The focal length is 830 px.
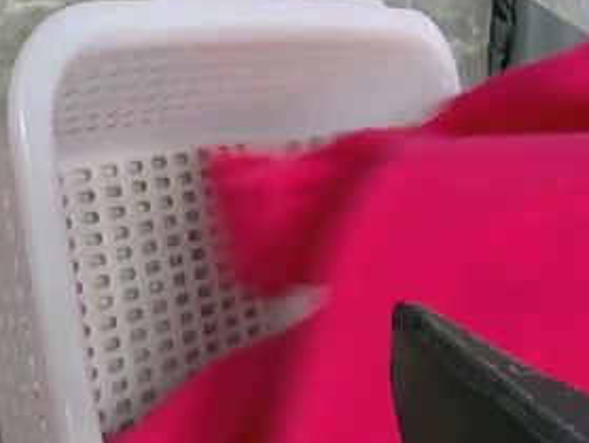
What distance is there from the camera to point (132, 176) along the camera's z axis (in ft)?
1.264

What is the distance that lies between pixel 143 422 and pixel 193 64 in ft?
0.474

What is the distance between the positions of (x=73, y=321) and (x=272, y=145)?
0.251 metres

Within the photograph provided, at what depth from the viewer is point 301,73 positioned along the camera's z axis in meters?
0.374

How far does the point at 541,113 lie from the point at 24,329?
201 mm

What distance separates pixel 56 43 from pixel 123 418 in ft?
0.656

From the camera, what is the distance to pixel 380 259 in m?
0.300

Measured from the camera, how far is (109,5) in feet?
0.791

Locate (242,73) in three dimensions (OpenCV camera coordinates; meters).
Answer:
(-0.022, -0.061, 0.340)

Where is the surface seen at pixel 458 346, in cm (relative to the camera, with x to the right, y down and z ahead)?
(2.3, 1.8, 12.1)

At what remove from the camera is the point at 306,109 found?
1.419ft

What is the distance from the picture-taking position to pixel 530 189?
291 mm

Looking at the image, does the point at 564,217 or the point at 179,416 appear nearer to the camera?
the point at 564,217

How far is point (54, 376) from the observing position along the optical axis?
222mm

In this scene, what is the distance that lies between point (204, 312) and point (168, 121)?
0.340ft

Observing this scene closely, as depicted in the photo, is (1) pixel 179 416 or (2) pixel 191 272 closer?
(1) pixel 179 416

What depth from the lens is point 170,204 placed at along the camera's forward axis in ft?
1.328

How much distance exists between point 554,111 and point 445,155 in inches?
1.89

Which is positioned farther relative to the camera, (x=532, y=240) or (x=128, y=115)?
(x=128, y=115)

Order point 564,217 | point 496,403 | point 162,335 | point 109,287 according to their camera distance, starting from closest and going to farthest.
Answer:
point 496,403
point 564,217
point 109,287
point 162,335

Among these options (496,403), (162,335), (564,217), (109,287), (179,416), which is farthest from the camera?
(162,335)

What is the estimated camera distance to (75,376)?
22.5cm

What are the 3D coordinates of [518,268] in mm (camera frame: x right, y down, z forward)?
(75, 16, 294)
